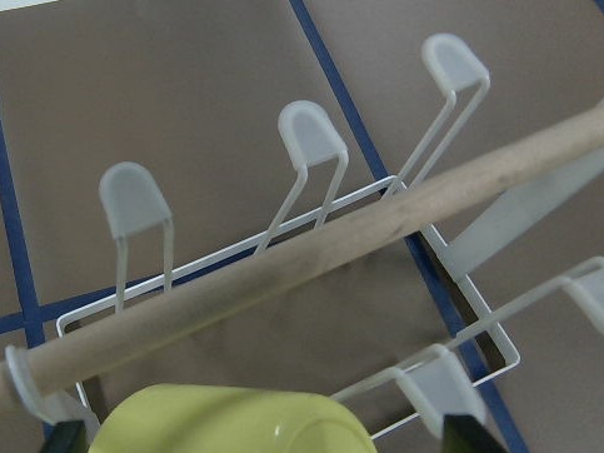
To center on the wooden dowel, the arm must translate left.
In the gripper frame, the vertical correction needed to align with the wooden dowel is 0.025 m up.
